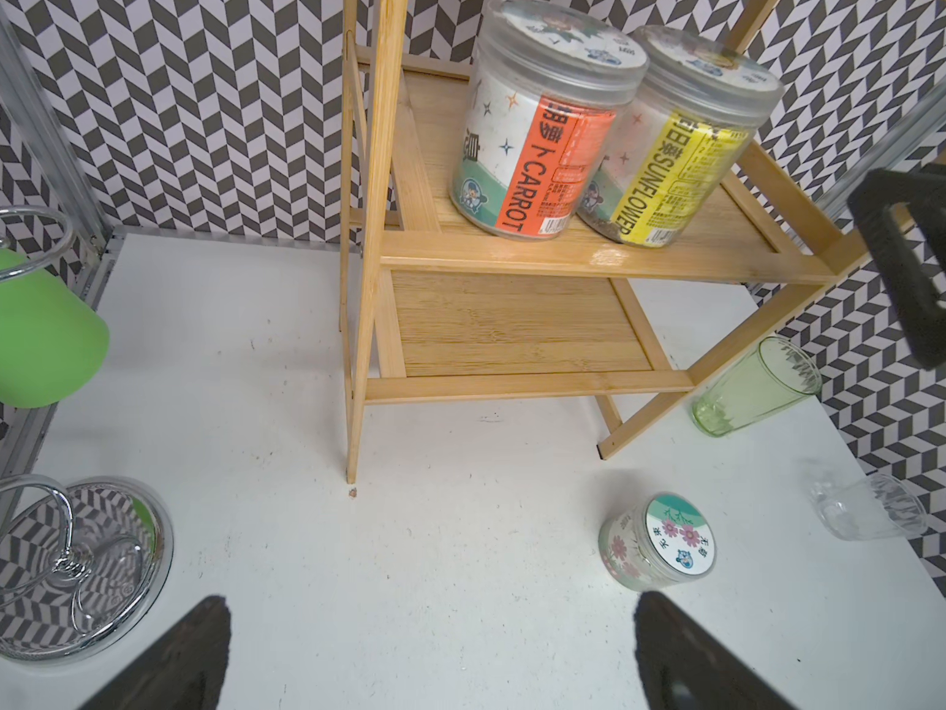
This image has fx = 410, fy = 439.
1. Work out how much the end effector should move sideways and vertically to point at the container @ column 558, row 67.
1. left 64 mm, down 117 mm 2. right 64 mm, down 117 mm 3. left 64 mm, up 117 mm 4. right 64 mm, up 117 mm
4
